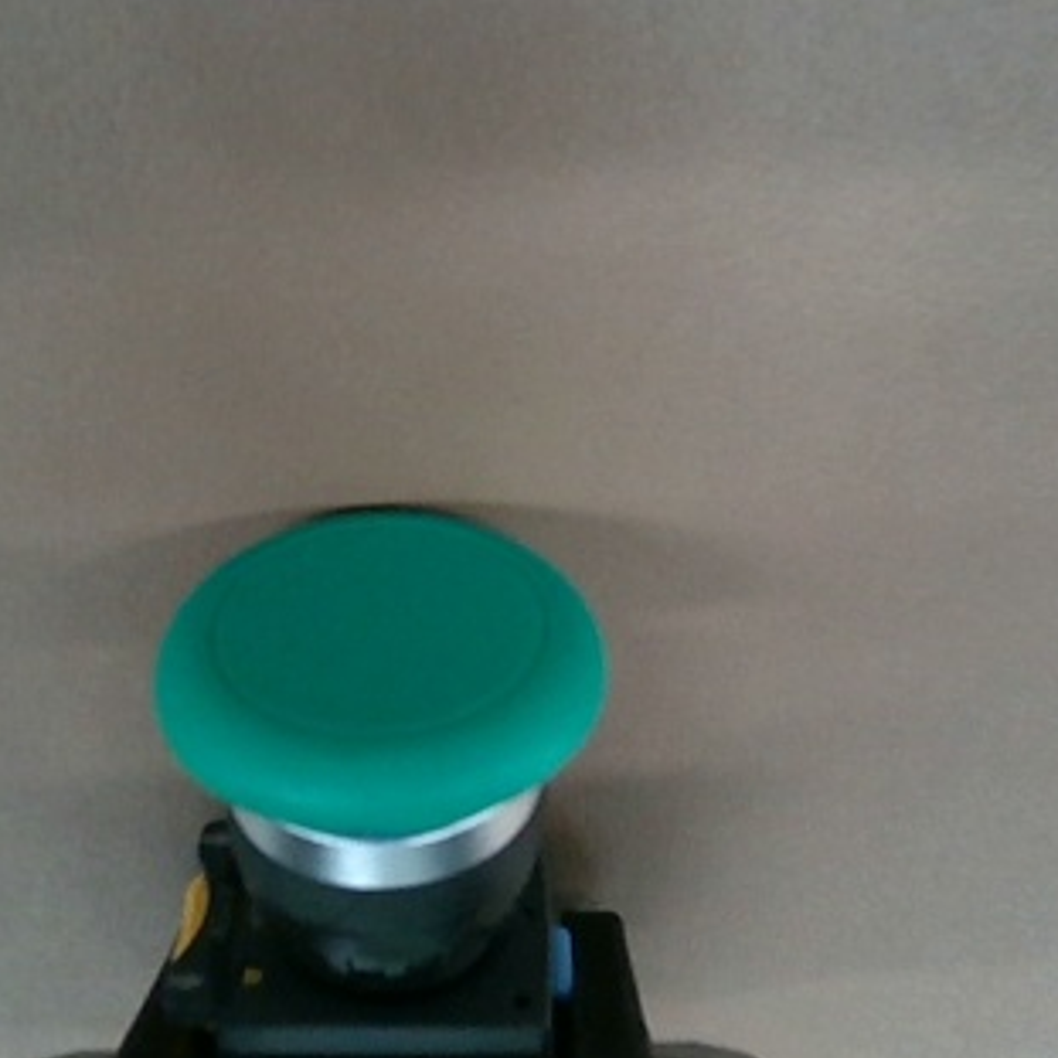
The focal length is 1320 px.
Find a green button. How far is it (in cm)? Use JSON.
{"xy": [389, 671], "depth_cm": 11.1}
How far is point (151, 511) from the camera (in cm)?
12.6
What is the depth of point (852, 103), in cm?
11.1
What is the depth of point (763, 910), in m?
0.16
